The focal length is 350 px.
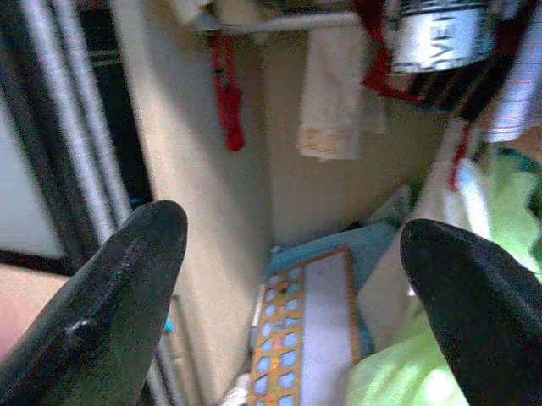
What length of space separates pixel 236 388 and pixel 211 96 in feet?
1.617

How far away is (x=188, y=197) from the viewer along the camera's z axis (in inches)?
17.71

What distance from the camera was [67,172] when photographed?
0.264 metres

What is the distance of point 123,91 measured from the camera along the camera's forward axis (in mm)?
369

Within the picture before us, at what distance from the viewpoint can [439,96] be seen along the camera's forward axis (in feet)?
0.964

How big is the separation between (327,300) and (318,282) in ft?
0.173

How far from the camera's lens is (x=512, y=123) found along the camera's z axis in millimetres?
202

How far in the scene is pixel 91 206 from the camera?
0.283m

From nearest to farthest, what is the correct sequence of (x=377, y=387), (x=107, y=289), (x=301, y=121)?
1. (x=107, y=289)
2. (x=377, y=387)
3. (x=301, y=121)

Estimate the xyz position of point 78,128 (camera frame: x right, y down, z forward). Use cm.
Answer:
(-15.1, -5.7, 26.5)

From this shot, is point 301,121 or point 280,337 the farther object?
point 280,337

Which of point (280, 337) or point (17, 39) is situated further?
point (280, 337)

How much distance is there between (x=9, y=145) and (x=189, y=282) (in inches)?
10.87

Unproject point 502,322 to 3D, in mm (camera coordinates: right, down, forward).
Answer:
(41, 22, 61)

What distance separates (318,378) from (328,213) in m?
0.344

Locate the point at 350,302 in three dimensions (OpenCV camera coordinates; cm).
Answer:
(13.5, 17.6, 60.1)

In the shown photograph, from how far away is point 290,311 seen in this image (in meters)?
0.667

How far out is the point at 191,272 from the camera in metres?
0.469

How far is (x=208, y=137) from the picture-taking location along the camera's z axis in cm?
48.3

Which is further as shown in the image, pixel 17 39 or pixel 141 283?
pixel 17 39

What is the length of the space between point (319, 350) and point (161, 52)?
499mm

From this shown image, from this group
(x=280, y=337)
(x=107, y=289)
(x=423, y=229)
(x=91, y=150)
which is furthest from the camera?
(x=280, y=337)

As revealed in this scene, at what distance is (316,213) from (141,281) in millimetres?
718
